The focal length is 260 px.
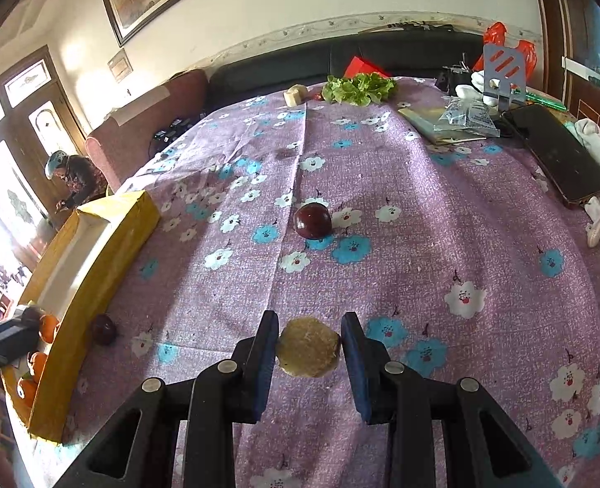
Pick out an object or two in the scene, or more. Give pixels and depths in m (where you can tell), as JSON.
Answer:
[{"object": "plastic bag", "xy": [468, 117], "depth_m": 0.206}, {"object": "pale block", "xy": [294, 94], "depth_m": 0.425}, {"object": "phone", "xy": [555, 155]}, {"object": "tan round fruit", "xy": [308, 352], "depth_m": 0.099}, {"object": "stand", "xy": [504, 74]}]

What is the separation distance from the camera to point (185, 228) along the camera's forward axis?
0.25m

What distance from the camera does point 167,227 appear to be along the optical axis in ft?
0.86

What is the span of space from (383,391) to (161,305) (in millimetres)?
181

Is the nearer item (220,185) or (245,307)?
(245,307)

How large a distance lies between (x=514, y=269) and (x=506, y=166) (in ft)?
0.41

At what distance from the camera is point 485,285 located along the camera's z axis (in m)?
0.12

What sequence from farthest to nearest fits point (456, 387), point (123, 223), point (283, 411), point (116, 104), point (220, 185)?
1. point (116, 104)
2. point (220, 185)
3. point (123, 223)
4. point (283, 411)
5. point (456, 387)

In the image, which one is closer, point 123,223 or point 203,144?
point 123,223

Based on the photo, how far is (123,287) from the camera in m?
0.21

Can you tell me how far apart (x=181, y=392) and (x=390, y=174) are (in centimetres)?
22.0

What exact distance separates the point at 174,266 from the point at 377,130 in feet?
0.90

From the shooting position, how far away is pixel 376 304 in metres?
0.14

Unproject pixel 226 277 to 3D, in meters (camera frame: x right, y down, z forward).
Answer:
(-0.055, 0.025, 0.184)

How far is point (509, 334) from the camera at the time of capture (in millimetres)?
97

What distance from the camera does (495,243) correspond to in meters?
0.13

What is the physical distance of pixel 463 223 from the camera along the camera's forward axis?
0.14 metres

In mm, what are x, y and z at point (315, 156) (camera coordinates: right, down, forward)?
(16, -93, 260)
